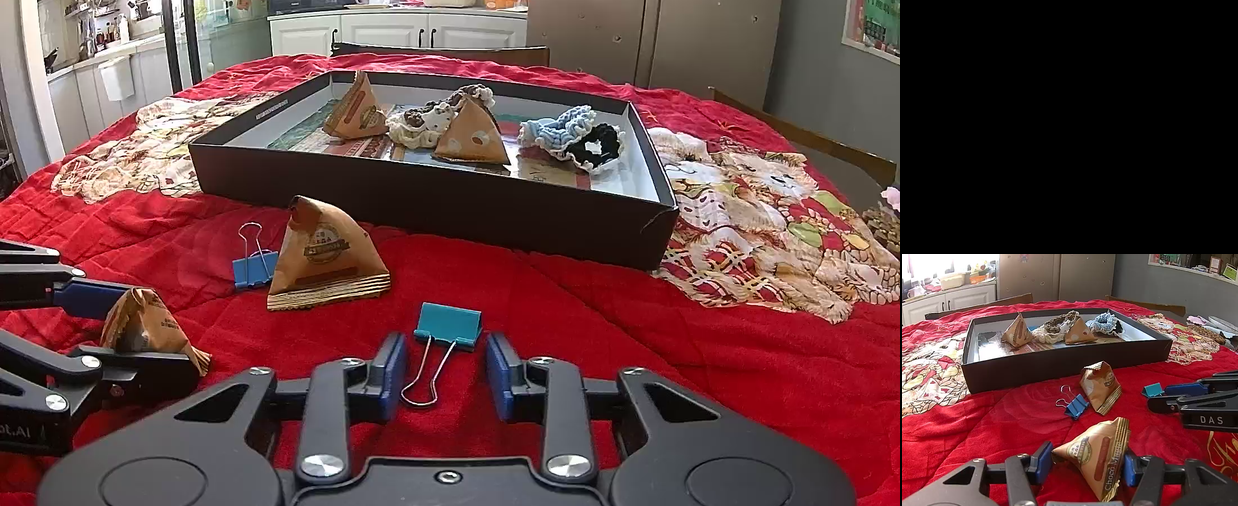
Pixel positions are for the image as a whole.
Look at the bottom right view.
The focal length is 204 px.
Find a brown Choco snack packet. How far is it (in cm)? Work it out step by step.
Location: (1100, 459)
Edge pixels: (1082, 474), (1128, 429)
Span in the image = sqrt((1128 - 1082)^2 + (474 - 429)^2) = 64 px
True span: about 4.3 cm
Distance from the camera = focal length * true span / span in the image = 204 * 4.3 / 64 = 13.7 cm
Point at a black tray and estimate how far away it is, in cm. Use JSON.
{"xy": [1066, 360], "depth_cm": 24.9}
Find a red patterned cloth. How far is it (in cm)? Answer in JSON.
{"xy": [936, 421], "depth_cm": 17.4}
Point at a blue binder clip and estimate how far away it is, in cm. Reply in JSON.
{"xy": [1076, 405], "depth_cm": 20.9}
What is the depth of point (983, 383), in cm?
21.6
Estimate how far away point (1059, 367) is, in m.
0.251
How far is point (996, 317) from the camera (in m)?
0.364
